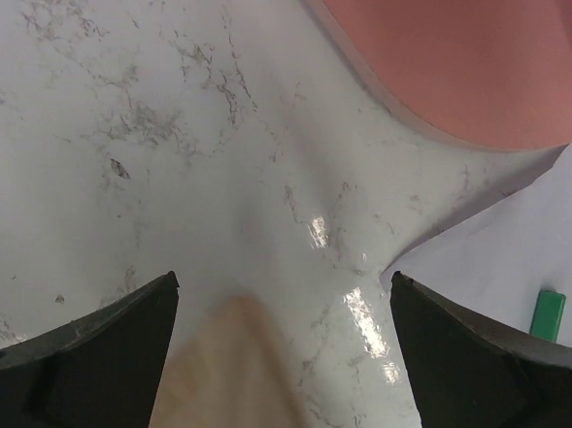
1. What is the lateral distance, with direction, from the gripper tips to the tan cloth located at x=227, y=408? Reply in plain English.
The sideways correction needed to align the end effector with the tan cloth is 3.3 centimeters to the left.
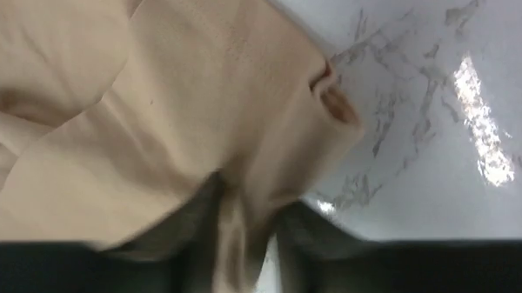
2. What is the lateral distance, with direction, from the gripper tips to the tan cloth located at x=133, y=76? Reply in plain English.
The sideways correction needed to align the end effector with the tan cloth is 5.1 centimeters to the left.
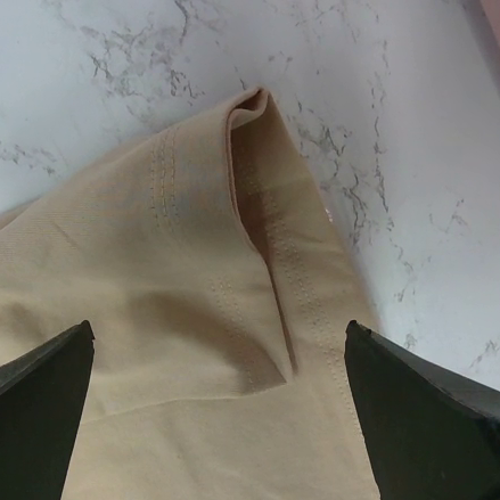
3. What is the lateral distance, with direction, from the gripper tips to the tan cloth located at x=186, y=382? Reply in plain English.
The sideways correction needed to align the end effector with the tan cloth is 1.4 centimeters to the left.
